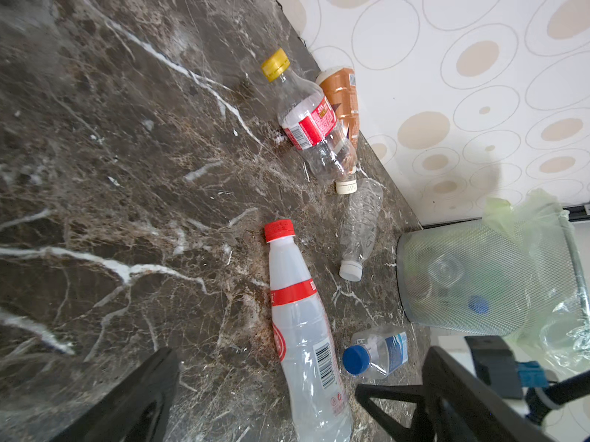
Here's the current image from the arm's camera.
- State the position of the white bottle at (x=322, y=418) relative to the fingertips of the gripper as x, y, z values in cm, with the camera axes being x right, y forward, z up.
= [2.2, 12.4, -11.2]
